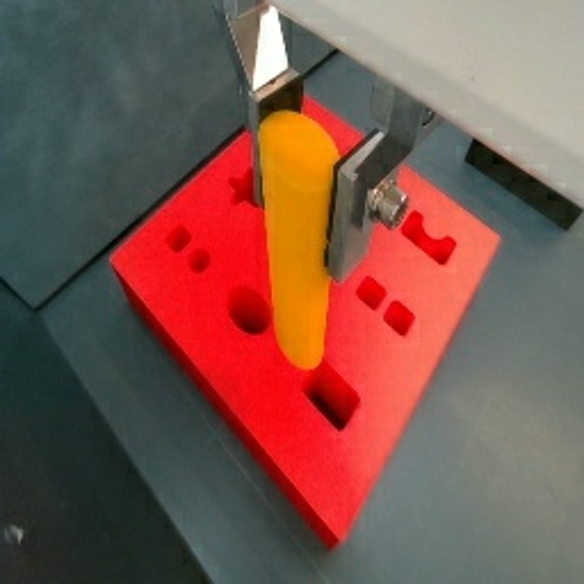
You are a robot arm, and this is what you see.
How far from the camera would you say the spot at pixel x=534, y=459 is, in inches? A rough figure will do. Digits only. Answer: 11
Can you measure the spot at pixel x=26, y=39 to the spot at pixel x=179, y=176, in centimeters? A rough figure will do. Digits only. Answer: 15
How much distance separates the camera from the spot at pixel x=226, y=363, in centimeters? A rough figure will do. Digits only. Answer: 25
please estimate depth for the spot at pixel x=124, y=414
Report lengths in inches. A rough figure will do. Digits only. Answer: 11
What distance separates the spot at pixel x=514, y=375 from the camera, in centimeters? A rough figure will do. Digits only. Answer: 30
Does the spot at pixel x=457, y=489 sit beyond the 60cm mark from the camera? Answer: No.
